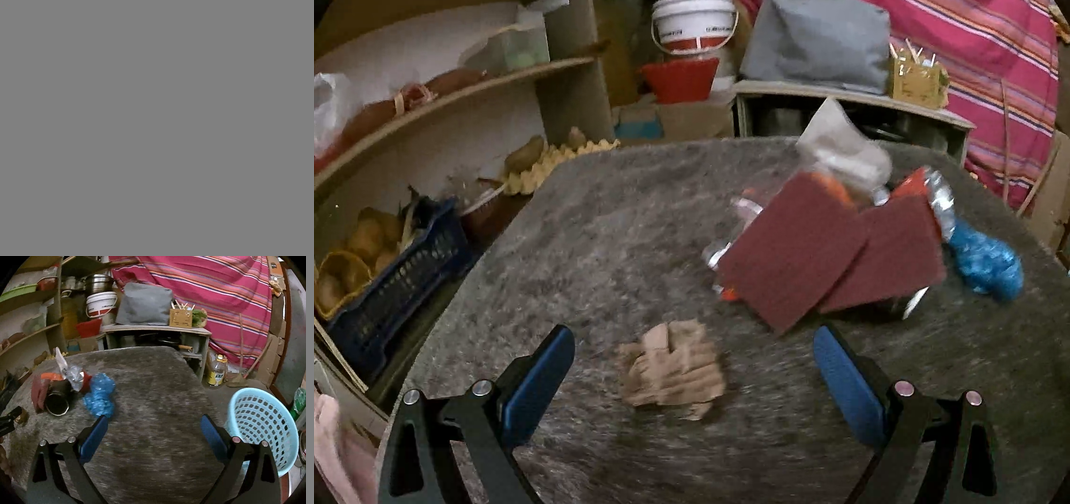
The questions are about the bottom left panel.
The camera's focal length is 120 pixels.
Which one is more distant from the lens: the dark tin can at pixel column 57, row 401 or the spot at column 168, row 341? spot at column 168, row 341
I want to know how far the dark tin can at pixel column 57, row 401 is from the spot at column 180, row 384. Give it in metres. Number only. 0.281
is the camera less than 0.1 meters away from the spot at column 91, row 382
Yes or no? No.
At what distance from the camera does the crumpled blue plastic bag at pixel column 100, row 395 appear, in metres? Number only. 0.188
